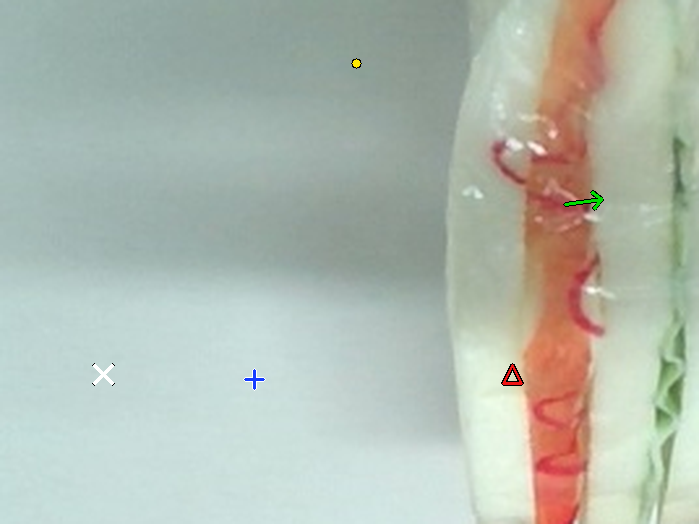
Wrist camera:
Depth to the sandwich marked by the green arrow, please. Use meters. ~0.155 m
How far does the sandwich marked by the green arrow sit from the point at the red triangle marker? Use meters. ~0.033 m
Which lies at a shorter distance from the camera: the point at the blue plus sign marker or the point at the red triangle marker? the point at the red triangle marker
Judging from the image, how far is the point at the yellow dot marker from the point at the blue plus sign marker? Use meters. ~0.108 m
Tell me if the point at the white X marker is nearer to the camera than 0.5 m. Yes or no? yes
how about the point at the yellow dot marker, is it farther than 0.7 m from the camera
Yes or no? no
